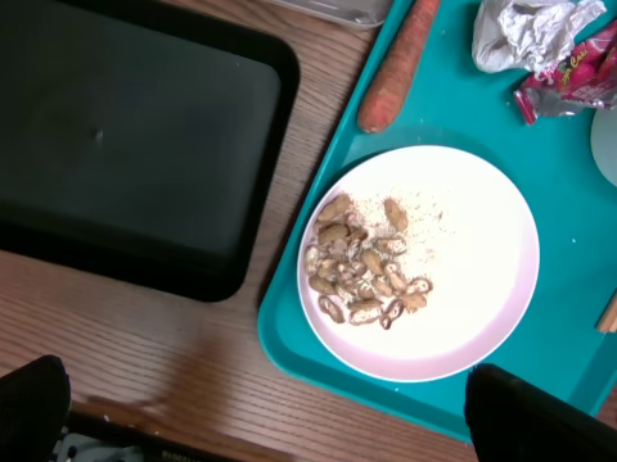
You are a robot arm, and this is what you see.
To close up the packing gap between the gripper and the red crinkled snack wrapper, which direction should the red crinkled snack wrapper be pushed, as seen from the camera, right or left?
left
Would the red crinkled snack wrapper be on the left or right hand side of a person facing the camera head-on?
left
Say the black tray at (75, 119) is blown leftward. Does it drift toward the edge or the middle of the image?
the edge
